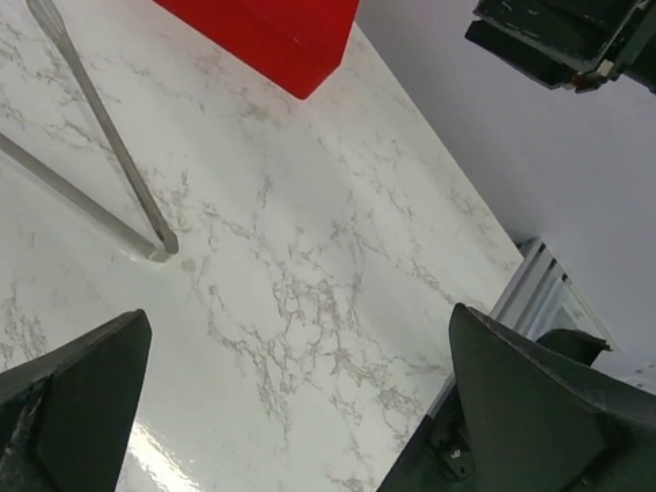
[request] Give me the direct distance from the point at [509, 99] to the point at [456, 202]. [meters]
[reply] 0.159 m
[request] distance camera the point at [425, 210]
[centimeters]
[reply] 69.2 cm
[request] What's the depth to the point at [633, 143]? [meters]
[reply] 0.688 m
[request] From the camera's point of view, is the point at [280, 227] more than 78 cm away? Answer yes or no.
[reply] no
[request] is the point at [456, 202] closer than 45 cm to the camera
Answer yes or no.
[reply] no
